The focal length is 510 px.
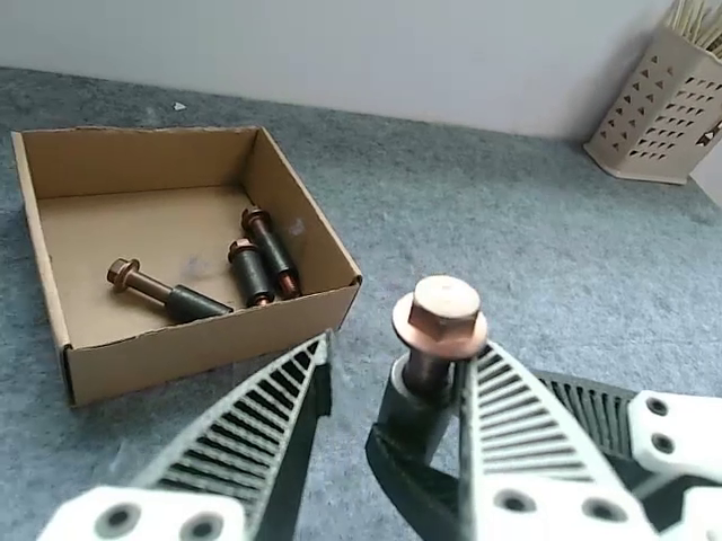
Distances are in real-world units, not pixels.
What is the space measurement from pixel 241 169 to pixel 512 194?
243 millimetres

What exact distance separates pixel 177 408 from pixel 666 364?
333 millimetres

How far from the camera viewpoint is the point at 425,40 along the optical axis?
0.511 metres

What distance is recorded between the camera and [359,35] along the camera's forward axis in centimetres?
48.5

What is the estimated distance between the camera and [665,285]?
43.6 centimetres

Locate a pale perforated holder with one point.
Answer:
(666, 102)

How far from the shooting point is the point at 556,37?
21.82 inches

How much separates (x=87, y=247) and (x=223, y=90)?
0.816 feet

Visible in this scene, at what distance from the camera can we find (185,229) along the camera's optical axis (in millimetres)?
322

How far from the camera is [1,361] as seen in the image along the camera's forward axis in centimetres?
23.7

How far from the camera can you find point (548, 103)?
623 mm

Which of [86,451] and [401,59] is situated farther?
[401,59]

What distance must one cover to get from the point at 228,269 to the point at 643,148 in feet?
1.592

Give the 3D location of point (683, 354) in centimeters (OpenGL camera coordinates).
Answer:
(24.2, -6.3, -38.3)

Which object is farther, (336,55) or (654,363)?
(336,55)

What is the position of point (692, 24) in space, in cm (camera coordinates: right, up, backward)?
(34.0, 25.3, -51.9)

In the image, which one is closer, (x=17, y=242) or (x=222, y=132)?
(x=17, y=242)

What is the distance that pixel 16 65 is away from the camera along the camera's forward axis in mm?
408
